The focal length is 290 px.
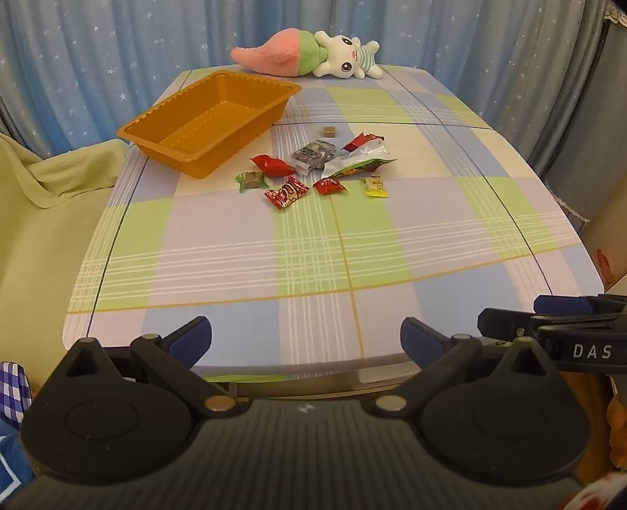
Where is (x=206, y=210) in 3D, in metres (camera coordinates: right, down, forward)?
(-0.132, -0.050, 0.369)

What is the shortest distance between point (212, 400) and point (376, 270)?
0.279 m

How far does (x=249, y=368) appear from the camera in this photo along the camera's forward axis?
0.254 metres

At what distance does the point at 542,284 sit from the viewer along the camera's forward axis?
0.999 feet

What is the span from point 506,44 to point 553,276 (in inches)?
39.16

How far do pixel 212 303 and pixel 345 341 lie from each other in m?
0.140

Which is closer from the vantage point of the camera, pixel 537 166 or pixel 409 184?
pixel 409 184

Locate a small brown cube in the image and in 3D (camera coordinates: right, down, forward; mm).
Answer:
(329, 132), at (41, -201, 478)

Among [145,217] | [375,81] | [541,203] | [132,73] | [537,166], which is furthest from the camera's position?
[537,166]

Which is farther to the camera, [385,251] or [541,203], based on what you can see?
[541,203]

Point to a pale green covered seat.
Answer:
(43, 204)

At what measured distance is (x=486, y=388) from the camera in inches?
2.23

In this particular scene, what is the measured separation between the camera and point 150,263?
12.44 inches

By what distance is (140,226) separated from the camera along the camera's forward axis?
0.351m

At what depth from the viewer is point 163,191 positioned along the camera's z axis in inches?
15.41

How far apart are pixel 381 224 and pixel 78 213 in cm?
102.9

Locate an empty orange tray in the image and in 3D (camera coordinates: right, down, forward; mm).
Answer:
(208,122), at (-189, -244, 507)

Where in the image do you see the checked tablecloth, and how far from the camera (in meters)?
(314, 255), 0.330 meters

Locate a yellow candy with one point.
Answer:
(375, 186)

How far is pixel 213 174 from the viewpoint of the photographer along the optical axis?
415mm

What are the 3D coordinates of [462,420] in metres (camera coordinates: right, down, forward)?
(0.033, 0.037, 0.048)

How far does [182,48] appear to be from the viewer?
0.707 metres

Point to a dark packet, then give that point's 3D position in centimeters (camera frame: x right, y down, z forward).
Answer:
(314, 153), at (1.2, -13.9, 41.5)
